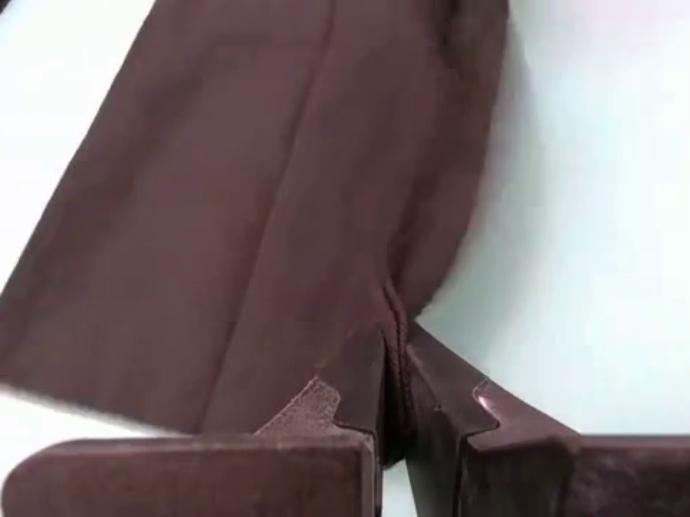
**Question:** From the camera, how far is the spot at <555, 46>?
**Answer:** 210 mm.

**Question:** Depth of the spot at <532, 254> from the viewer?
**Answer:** 165 mm.

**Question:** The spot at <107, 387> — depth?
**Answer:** 180 mm.

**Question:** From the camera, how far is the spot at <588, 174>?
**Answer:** 174 mm.

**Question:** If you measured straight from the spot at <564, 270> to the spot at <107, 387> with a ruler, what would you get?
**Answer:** 176 mm.

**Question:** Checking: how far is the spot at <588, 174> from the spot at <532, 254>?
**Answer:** 40 mm.

